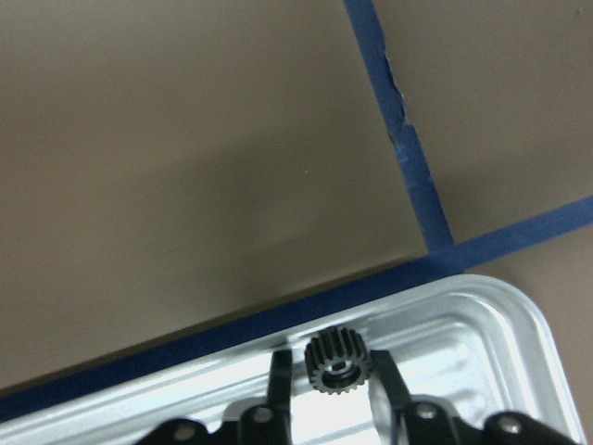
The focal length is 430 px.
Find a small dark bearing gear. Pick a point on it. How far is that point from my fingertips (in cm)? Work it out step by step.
Where the fingertips would meet: pixel (330, 377), depth ≈ 16.0 cm
Small dark bearing gear: pixel (336, 354), depth ≈ 14.3 cm
Forward = object depth - fingertip depth = 14.3 - 16.0 = -1.7 cm
Right of the fingertips ≈ 0.1 cm
Down from the fingertips ≈ -1.4 cm
Total distance = √(forward² + right² + down²) = √((-1.7)² + 0.1² + (-1.4)²) = 2.2 cm
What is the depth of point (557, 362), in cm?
14.9
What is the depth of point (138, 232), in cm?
16.6
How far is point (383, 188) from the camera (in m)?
0.163
